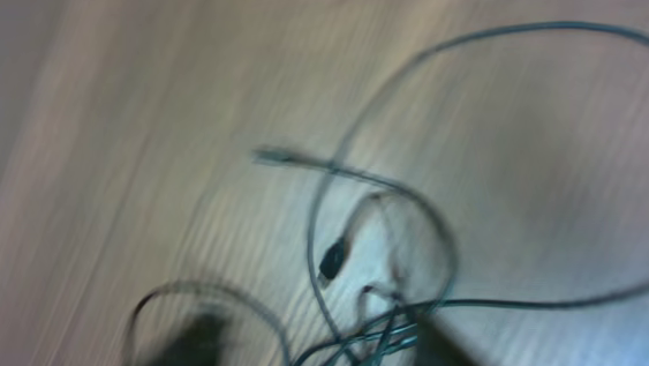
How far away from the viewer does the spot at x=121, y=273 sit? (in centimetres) 37.7
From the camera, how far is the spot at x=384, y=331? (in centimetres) 30.7
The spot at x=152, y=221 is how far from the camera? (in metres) 0.372
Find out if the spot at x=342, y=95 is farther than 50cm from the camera No
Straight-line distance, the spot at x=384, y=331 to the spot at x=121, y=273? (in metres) 0.268
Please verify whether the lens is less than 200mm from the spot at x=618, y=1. No
